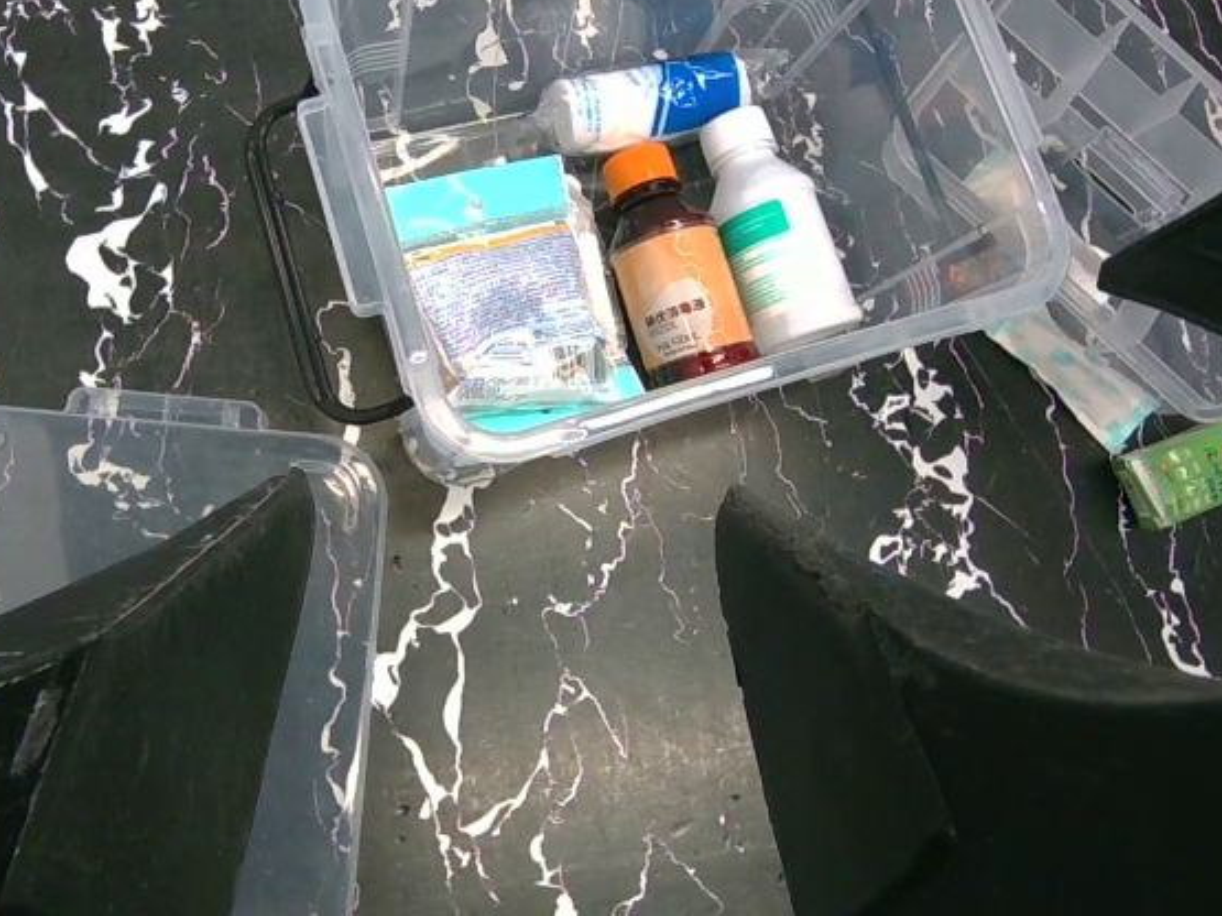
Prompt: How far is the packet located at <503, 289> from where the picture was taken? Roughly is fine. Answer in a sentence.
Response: The packet located at <503, 289> has a depth from the camera of 31 cm.

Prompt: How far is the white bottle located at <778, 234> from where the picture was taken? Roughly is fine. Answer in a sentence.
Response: The white bottle located at <778, 234> has a depth from the camera of 34 cm.

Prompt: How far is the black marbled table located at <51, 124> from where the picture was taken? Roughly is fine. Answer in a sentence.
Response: The black marbled table located at <51, 124> has a depth from the camera of 34 cm.

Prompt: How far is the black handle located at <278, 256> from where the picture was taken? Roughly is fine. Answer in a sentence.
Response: The black handle located at <278, 256> has a depth from the camera of 28 cm.

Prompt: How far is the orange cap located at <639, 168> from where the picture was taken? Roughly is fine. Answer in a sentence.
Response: The orange cap located at <639, 168> has a depth from the camera of 35 cm.

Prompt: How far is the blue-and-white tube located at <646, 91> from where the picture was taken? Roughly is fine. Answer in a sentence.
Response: The blue-and-white tube located at <646, 91> has a depth from the camera of 35 cm.

